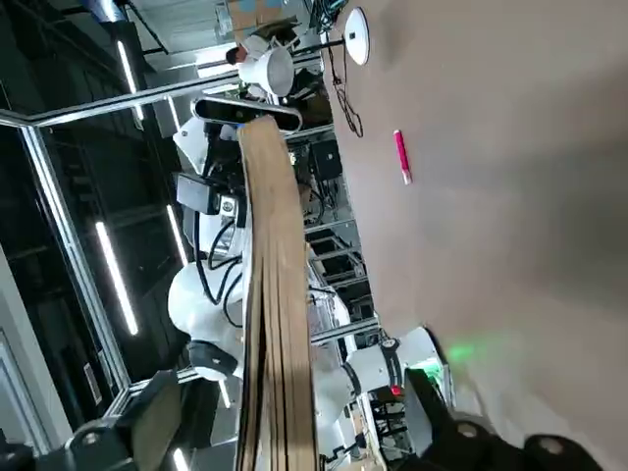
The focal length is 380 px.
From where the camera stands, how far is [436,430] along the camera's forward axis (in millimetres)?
100

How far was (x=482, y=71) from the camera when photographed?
1.793 feet

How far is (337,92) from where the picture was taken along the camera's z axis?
1.399 metres

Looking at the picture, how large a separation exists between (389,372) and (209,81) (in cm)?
126.3

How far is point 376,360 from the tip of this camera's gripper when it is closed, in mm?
935

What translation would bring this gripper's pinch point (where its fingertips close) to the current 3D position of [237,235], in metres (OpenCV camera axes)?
(-0.104, -0.056, 0.401)

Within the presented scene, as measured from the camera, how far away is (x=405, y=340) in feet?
3.470

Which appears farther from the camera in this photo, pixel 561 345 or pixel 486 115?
pixel 486 115

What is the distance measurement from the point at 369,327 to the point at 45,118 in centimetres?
158.1

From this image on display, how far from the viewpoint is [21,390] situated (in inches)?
40.39

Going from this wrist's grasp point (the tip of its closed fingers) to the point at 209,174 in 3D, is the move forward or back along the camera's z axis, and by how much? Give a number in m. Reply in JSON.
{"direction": "forward", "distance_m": 0.272}

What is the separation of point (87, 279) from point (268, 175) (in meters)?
1.673

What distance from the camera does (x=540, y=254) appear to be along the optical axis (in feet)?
1.708

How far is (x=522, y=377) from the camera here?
0.639 metres

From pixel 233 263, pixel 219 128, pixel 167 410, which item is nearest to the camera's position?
pixel 167 410

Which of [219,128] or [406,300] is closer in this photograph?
[219,128]

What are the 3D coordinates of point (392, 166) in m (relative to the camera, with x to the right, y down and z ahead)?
(0.208, -0.190, 1.020)

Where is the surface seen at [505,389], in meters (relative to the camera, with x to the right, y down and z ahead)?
(0.357, 0.284, 0.706)

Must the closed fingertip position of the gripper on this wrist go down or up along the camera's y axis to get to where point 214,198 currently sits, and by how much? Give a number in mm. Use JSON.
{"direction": "up", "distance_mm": 96}

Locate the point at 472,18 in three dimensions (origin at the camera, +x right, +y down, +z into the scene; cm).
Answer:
(22.5, -31.4, 54.0)

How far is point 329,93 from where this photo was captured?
153.4 centimetres

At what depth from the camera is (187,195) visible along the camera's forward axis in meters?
0.427

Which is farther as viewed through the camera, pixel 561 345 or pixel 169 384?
pixel 561 345

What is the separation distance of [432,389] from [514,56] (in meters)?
0.501

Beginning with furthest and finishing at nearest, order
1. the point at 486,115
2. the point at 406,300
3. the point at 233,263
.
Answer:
1. the point at 406,300
2. the point at 233,263
3. the point at 486,115

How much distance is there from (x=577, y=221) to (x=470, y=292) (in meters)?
0.338

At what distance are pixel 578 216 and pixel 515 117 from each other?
154mm
